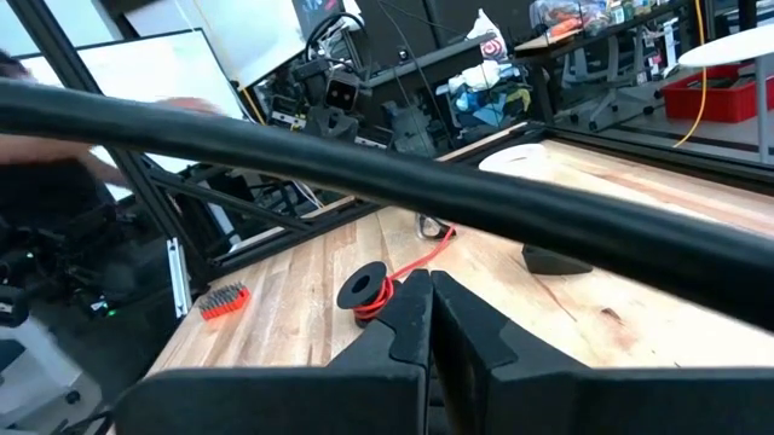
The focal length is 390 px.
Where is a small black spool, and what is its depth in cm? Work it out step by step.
Location: (358, 294)
Endpoints: (342, 308), (385, 265)
Size in the image = √((385 - 342)² + (308 - 265)²) = 61 px
Actual size ≈ 6.6 cm
Depth = focal length · actual size / size in the image = 390 · 6.6 / 61 = 42.2 cm
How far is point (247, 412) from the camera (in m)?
0.036
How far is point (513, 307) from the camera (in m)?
0.366
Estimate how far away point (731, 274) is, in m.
0.041
